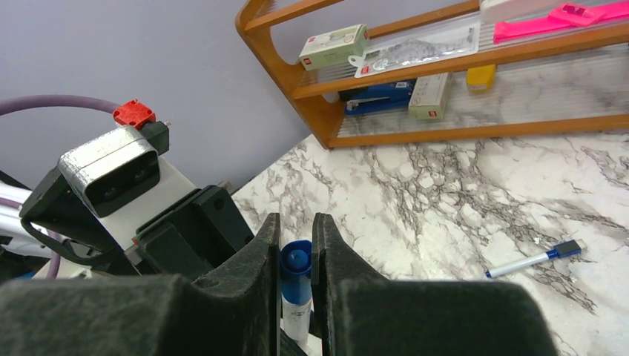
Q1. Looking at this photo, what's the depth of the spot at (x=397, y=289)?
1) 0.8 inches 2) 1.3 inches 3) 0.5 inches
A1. 2)

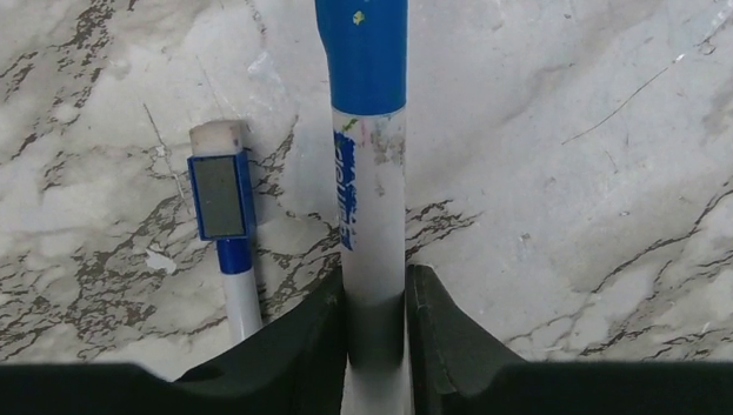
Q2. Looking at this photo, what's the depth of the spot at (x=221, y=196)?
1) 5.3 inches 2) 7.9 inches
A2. 1)

